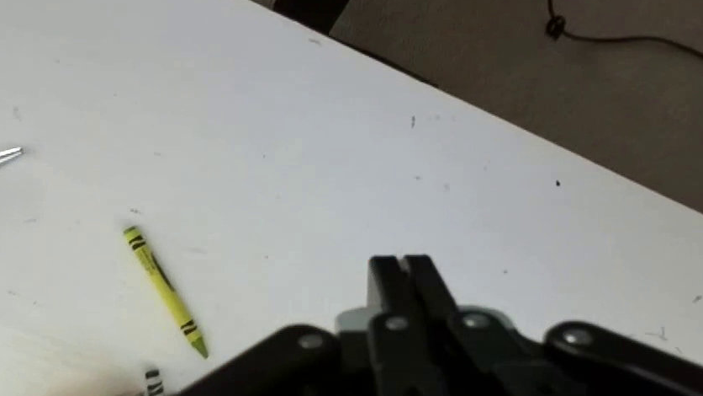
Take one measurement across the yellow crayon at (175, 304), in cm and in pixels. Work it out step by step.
Actual size: about 9.2 cm
Edges: (128, 227), (206, 356)
Apparent size = sqrt((206 - 128)^2 + (356 - 227)^2) = 151 px
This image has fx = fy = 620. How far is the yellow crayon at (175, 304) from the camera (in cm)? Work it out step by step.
Distance = focal length * actual size / apparent size = 620 * 9.2 / 151 = 37.8 cm
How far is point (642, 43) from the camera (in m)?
1.335
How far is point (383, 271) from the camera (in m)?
0.157
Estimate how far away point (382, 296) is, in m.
0.146
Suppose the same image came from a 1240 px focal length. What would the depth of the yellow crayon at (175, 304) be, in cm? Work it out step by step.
Distance = focal length * actual size / apparent size = 1240 * 9.2 / 151 = 75.5 cm
